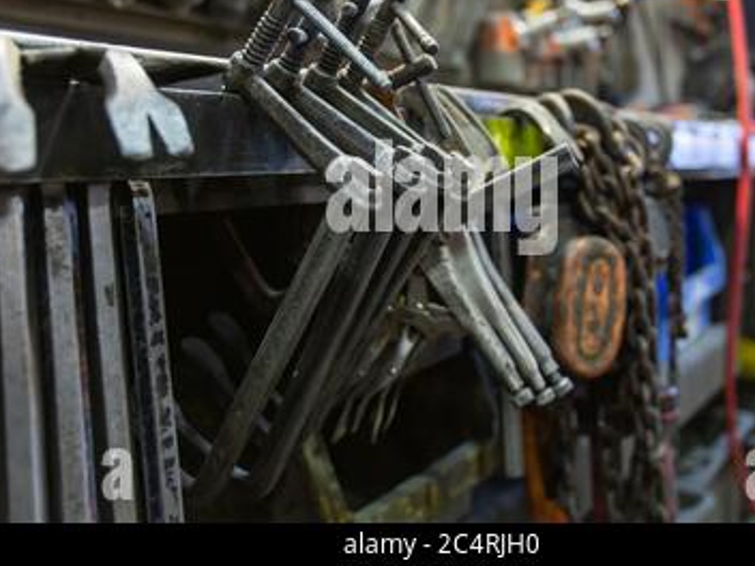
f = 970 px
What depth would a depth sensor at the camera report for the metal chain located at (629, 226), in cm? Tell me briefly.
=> Roughly 94.4 cm.
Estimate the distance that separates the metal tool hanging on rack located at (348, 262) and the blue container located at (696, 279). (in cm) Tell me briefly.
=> Best guess: 76.3 cm.
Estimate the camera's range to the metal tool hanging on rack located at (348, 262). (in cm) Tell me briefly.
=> It's roughly 74.7 cm from the lens.
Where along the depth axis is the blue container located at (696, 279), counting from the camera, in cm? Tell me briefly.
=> Approximately 137.3 cm.
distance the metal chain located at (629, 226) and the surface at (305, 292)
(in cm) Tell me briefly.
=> Roughly 35.9 cm in a straight line.
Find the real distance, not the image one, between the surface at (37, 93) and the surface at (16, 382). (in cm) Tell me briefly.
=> They're about 19.7 cm apart.
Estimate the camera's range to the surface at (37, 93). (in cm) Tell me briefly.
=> Roughly 65.8 cm.
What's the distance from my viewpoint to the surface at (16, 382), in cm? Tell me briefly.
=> Its depth is about 65.8 cm.
